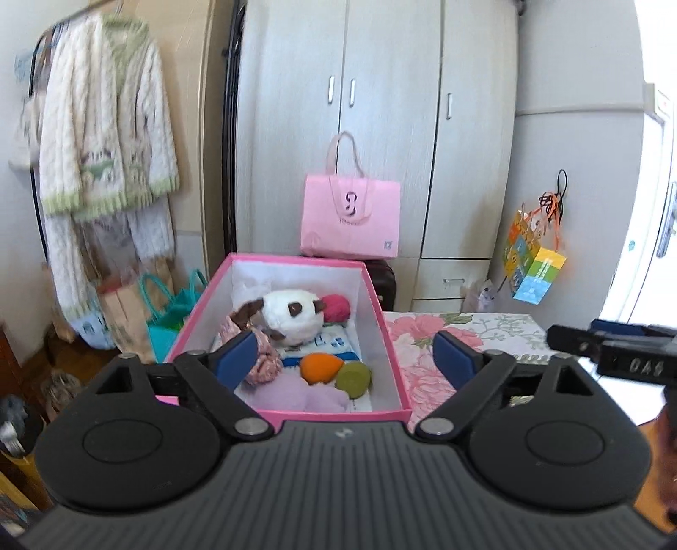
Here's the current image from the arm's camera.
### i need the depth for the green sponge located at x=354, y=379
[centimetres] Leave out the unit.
35.1

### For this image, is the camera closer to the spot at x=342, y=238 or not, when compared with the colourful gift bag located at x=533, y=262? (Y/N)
N

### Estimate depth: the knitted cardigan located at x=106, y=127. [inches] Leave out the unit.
26.2

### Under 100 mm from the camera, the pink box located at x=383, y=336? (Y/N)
N

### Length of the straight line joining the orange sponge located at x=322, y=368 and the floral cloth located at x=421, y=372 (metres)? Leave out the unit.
0.147

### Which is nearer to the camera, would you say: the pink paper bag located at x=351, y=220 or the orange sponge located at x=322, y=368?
orange sponge

